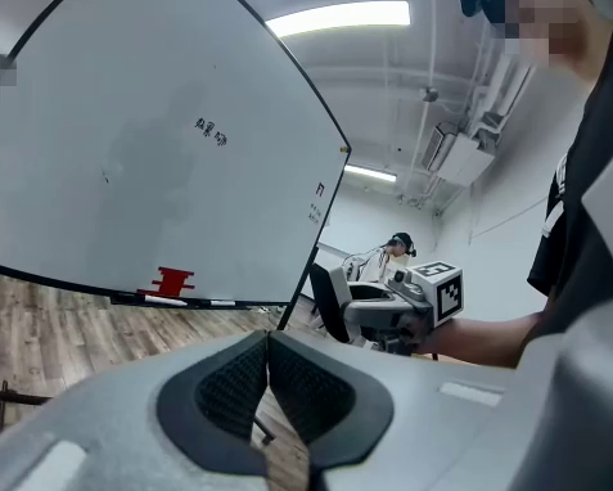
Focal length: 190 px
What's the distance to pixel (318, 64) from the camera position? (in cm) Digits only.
218.5
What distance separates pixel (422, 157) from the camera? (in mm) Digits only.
2964
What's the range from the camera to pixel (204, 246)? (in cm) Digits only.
51.7
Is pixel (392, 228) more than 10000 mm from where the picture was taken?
nope
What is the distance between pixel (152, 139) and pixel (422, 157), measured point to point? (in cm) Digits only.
372.6
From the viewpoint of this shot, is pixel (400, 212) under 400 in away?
yep
